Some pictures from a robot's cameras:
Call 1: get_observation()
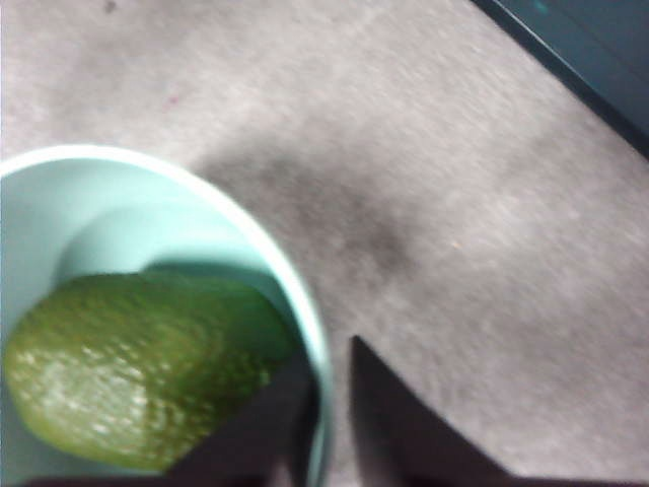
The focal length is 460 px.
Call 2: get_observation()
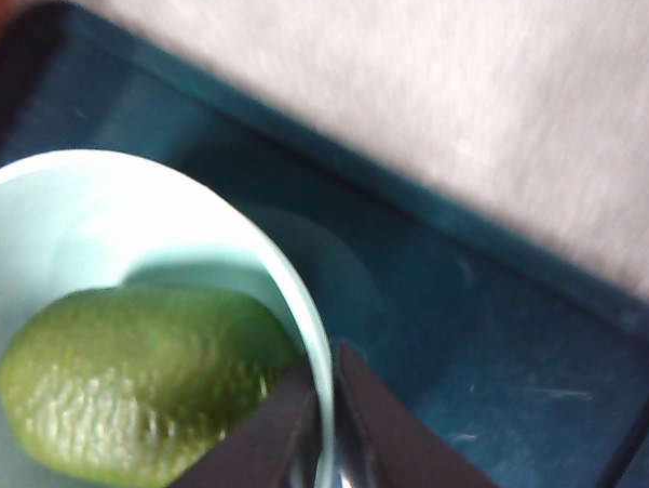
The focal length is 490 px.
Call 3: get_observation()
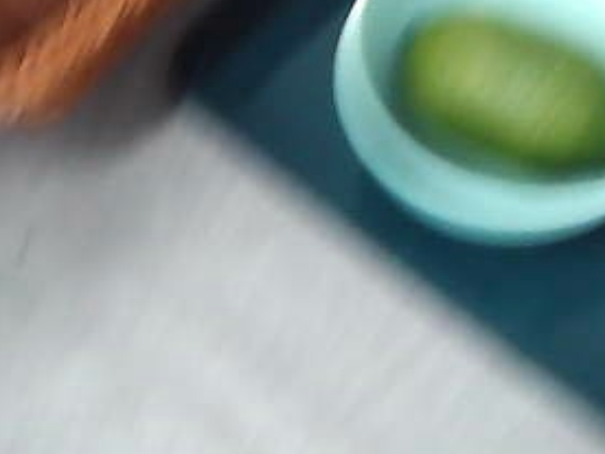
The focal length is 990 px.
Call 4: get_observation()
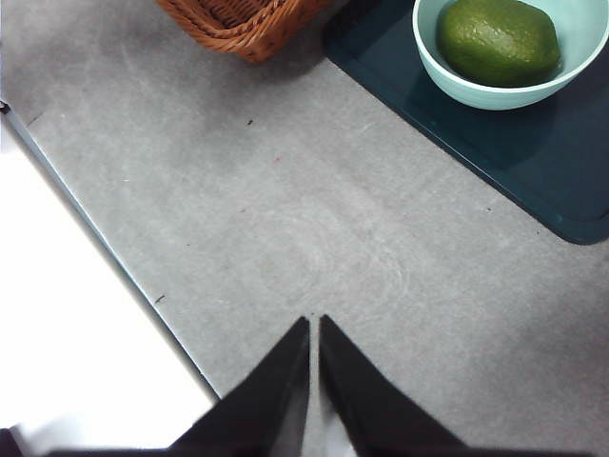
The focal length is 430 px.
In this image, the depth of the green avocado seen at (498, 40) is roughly 28 cm.
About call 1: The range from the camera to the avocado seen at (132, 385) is 11 cm.
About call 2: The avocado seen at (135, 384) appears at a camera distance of 11 cm.
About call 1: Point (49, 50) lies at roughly 17 cm from the camera.
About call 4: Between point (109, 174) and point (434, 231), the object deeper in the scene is point (109, 174).
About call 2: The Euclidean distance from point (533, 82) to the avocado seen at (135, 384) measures 14 cm.
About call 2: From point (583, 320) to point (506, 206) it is 4 cm.
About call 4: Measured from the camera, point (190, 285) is 33 cm away.
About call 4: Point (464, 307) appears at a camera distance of 29 cm.
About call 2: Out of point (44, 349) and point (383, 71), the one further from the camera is point (383, 71).
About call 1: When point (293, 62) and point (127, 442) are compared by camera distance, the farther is point (293, 62).
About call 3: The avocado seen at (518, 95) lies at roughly 34 cm from the camera.
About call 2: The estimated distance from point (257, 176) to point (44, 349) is 8 cm.
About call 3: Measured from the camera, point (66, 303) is 37 cm away.
